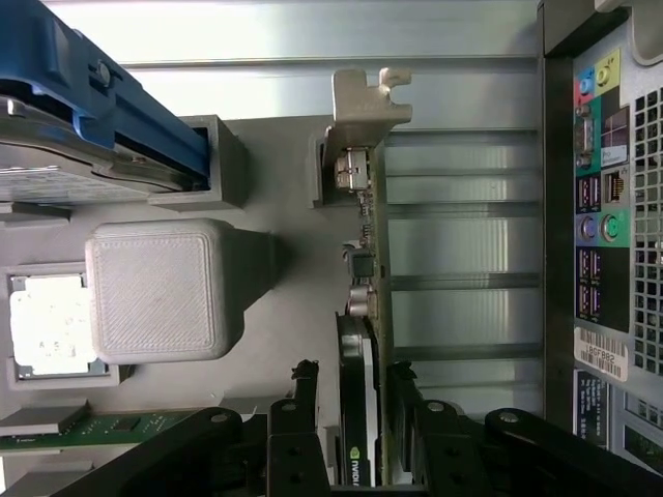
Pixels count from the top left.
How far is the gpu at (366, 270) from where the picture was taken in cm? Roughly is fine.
About 15 cm.
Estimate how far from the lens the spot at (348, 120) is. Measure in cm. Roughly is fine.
About 10 cm.
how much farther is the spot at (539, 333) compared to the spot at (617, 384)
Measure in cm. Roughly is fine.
About 5 cm.
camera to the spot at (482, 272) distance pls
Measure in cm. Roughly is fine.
About 23 cm.
